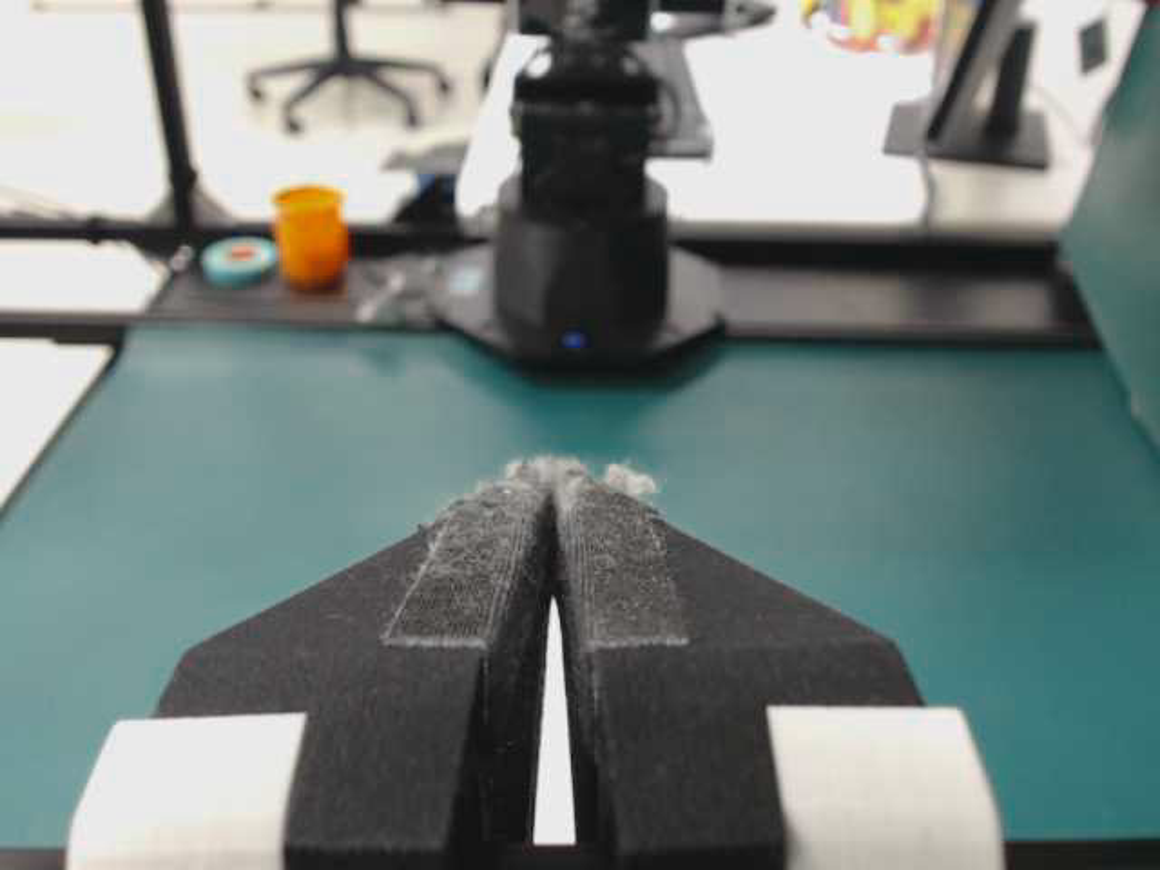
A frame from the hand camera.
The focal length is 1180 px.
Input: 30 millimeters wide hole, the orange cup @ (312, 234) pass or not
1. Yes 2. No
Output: 2. No
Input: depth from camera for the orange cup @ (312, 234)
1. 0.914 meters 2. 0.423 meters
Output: 1. 0.914 meters
